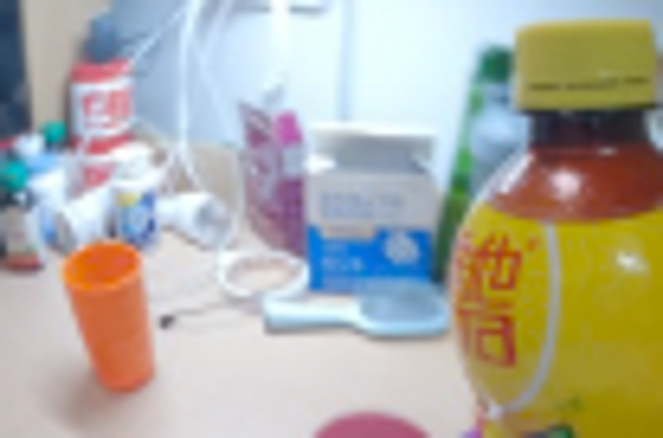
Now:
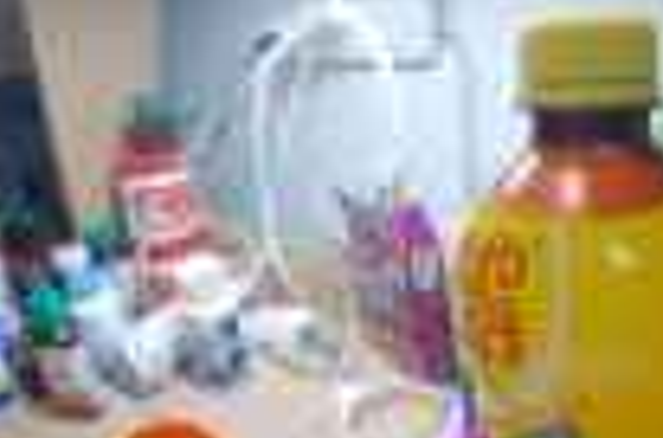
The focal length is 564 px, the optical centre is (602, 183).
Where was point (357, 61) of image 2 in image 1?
[265, 4]
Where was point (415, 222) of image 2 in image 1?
[287, 125]
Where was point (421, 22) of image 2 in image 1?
out of view
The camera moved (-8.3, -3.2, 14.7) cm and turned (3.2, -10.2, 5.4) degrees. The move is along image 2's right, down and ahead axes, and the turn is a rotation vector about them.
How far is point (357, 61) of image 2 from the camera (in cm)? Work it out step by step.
In image 1: (265, 4)
Lens distortion: too large to triangulate
Depth: about 59.2 cm
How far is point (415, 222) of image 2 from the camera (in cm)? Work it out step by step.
In image 1: (287, 125)
Lens distortion: too large to triangulate
Depth: about 40.5 cm
